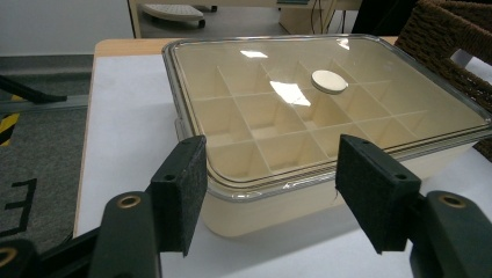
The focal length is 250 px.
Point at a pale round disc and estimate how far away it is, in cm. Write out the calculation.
Position in the image: (328, 82)
Edges: (311, 76), (344, 87)
Size in the image = √((344 - 311)² + (87 - 76)²) = 35 px
Real size ≈ 3.3 cm
Distance from the camera = focal length · real size / size in the image = 250 · 3.3 / 35 = 23.6 cm
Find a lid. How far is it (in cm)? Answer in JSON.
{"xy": [272, 122], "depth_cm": 30.3}
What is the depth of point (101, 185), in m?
0.226
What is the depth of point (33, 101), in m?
1.076
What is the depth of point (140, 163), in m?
0.248
